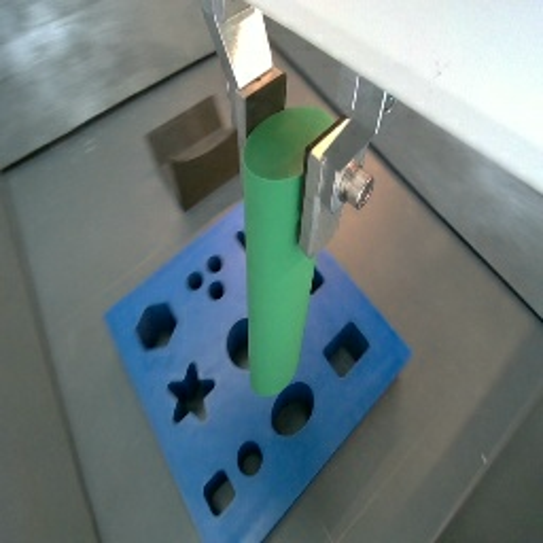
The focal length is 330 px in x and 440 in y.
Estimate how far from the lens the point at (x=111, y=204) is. 486 millimeters
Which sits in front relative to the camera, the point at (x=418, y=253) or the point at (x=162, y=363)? the point at (x=162, y=363)
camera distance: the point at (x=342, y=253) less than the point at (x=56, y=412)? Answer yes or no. no
